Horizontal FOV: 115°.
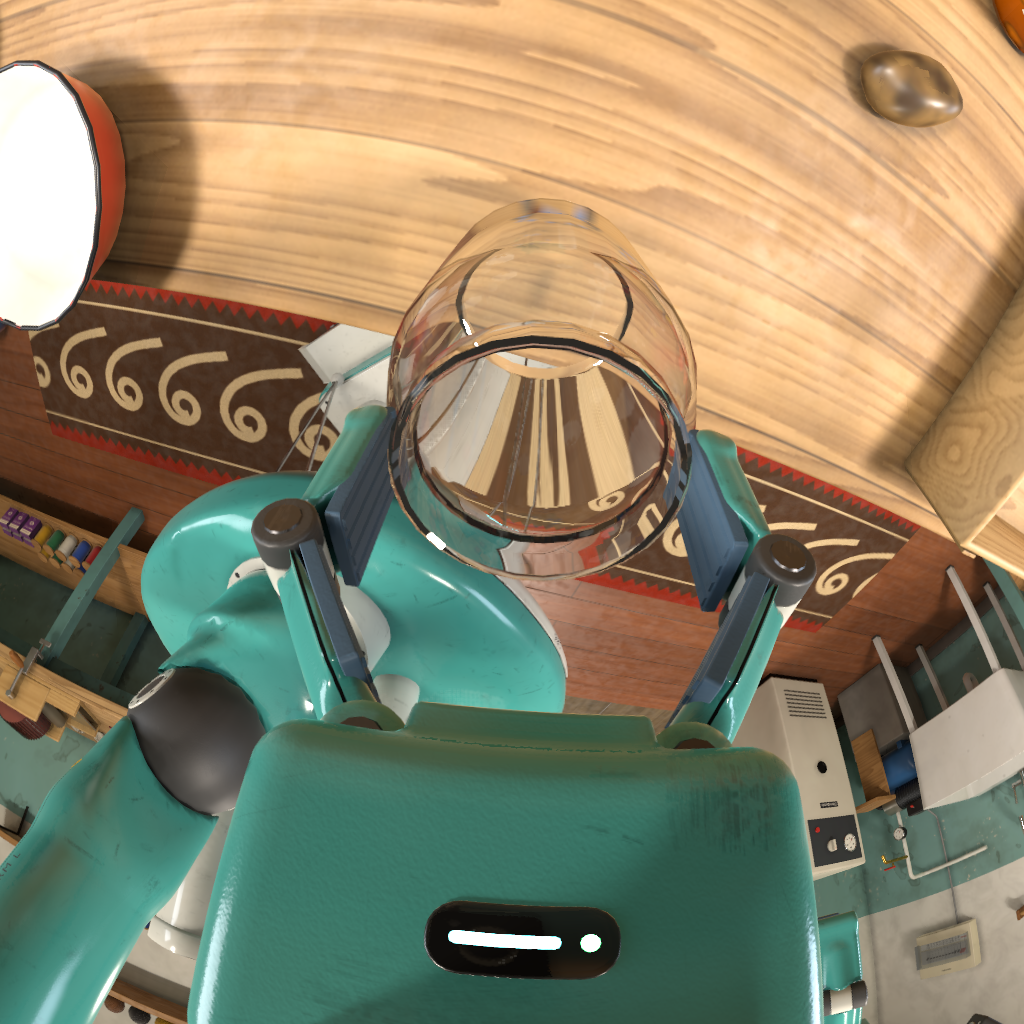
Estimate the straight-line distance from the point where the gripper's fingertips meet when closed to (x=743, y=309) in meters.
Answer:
0.260

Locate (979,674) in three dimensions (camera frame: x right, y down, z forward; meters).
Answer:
(2.268, 0.788, 1.644)

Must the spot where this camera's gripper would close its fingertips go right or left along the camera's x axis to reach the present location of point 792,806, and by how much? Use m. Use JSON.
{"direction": "right", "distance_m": 0.026}

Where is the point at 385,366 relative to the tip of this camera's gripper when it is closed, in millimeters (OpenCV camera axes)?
(-263, -281, 845)

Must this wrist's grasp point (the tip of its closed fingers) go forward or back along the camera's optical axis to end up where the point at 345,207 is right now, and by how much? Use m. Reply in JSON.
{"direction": "forward", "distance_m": 0.139}

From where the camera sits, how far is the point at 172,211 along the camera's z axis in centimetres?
26.6

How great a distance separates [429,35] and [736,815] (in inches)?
13.84

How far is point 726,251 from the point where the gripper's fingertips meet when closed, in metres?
0.250

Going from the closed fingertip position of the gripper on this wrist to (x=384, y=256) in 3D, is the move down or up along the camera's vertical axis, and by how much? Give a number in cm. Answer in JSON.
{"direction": "up", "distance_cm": 15.5}

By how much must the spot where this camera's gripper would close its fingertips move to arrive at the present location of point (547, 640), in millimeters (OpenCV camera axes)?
(30, 147, 384)

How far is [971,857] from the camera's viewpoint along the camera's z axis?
1258mm

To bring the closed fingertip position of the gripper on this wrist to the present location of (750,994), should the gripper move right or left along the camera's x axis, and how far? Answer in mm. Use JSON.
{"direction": "right", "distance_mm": 17}

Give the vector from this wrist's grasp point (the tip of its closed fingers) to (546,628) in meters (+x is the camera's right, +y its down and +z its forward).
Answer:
(0.029, 0.134, 0.388)

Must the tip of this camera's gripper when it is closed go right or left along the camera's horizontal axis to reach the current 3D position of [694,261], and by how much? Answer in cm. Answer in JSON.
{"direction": "right", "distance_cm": 11.0}

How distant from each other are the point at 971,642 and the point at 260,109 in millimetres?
3022

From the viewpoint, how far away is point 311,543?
0.095m

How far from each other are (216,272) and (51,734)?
5.482 feet

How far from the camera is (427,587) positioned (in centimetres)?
42.1

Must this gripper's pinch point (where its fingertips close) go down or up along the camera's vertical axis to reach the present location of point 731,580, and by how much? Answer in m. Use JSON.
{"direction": "down", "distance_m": 0.029}

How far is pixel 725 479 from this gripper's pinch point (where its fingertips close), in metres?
0.049
